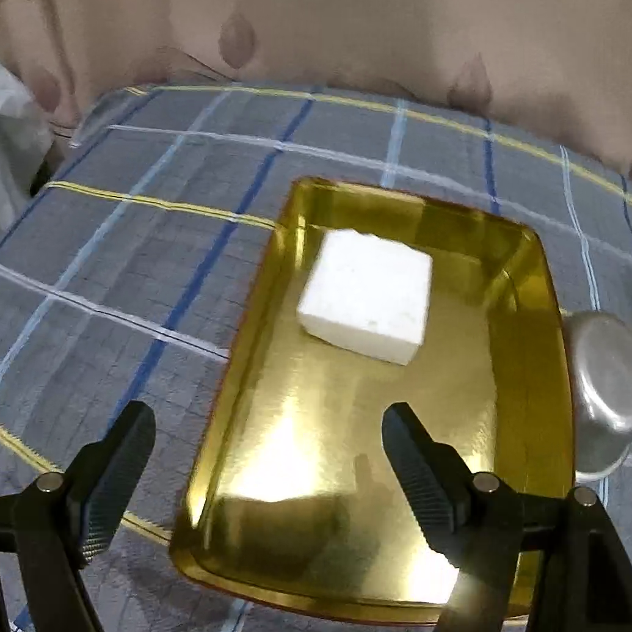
what is distance of the gold tray to the camera
In inches, please.

6.6 inches

Could you tell me the width of the white foam block? In inches, please.

2.8 inches

What's the depth of the white foam block in this frame? In inches, please.

7.9 inches

How far from the camera would you say the patterned curtain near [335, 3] is? In inches, please.

12.0 inches

